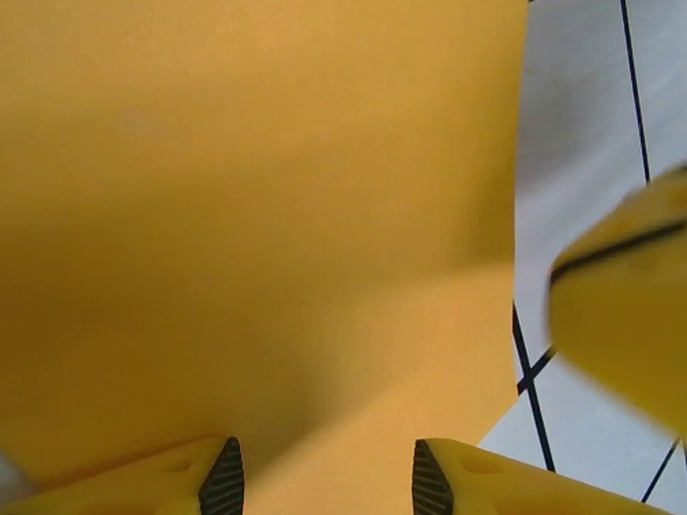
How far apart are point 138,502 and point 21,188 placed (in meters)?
0.04

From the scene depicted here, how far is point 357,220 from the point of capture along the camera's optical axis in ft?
0.35

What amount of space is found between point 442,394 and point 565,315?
5.2 cm

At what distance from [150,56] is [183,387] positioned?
53 millimetres

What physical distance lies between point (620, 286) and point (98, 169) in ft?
0.25

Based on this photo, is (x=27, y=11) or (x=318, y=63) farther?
(x=318, y=63)

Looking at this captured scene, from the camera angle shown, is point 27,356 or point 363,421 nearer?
point 27,356

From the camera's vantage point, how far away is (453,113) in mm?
131

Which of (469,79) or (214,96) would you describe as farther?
(469,79)

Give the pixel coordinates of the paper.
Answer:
[226, 181]

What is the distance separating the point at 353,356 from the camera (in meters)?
0.11

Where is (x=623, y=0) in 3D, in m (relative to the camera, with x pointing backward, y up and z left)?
(-0.189, 0.088, -0.096)

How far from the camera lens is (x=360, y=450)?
0.12m

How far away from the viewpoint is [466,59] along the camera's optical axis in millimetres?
133

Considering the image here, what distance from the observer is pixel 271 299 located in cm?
9.4

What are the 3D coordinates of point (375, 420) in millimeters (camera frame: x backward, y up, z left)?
(-119, -36, -7)

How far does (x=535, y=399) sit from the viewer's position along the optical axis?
163mm

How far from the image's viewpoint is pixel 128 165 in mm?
79
